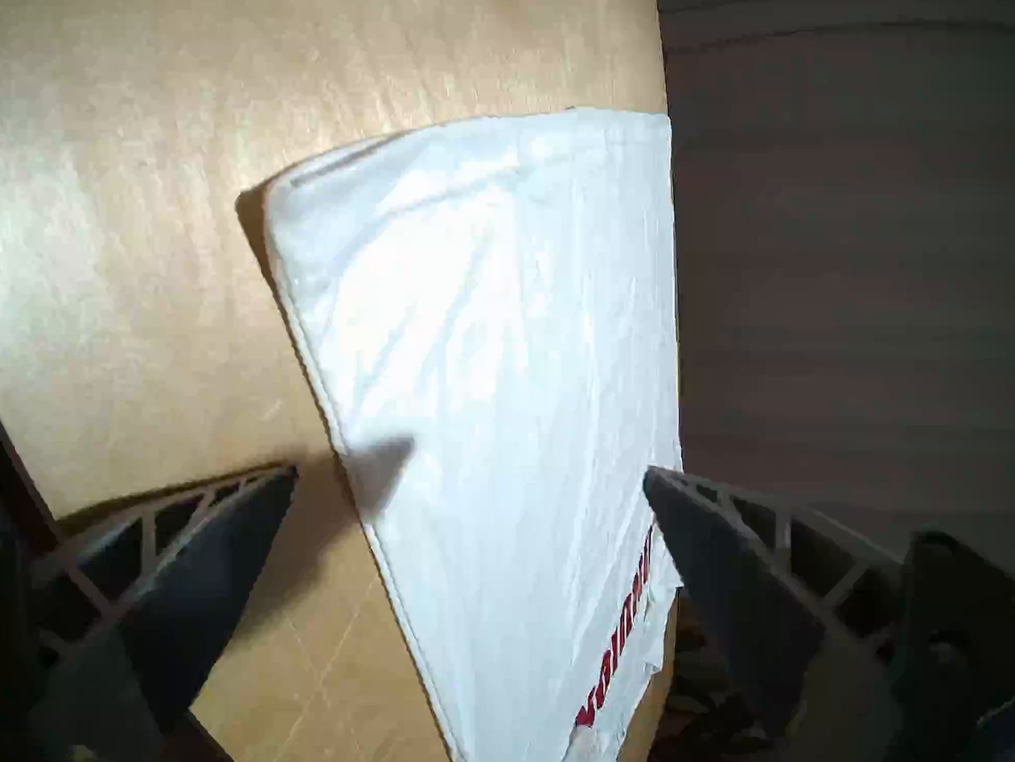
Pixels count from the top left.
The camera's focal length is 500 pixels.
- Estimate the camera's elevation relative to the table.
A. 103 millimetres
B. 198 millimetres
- A
